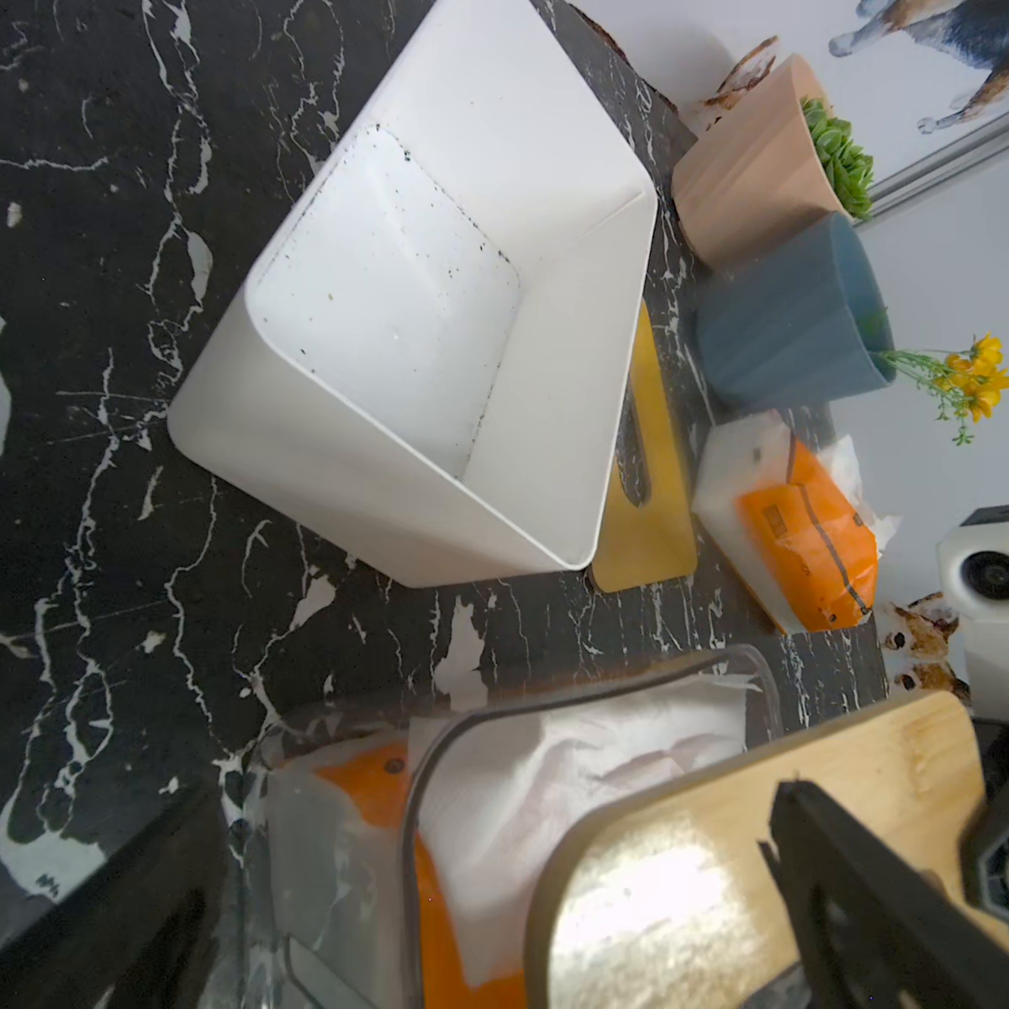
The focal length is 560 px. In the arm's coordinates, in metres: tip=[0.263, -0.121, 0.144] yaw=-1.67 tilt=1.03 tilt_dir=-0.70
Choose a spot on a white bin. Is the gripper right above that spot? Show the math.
White bin: at (404, 387)
Going straight down, the gripper lands at: (232, 755)
Offset right in the image ≈ 0.056 m
Offset up in the image ≈ 0.147 m
Image right, in the arm's axes = (cos(yaw), sin(yaw)) = (cos(-1.67), sin(-1.67)) = (-0.099, -0.995)
Image up, in the arm's axes = (-sin(yaw), cos(yaw)) = (0.995, -0.099)
Move = offset right × image right + offset up × image up = 0.056 × (-0.099, -0.995) + 0.147 × (0.995, -0.099) = (0.141, -0.070) m
Target = tip + move = (0.263, -0.121) + (0.141, -0.070) = (0.404, -0.191) m
Distance to move = √(0.141² + (-0.070)²) = 0.157 m
Lined up (within 0.02 m)? 0.157 ≥ 0.02, so no
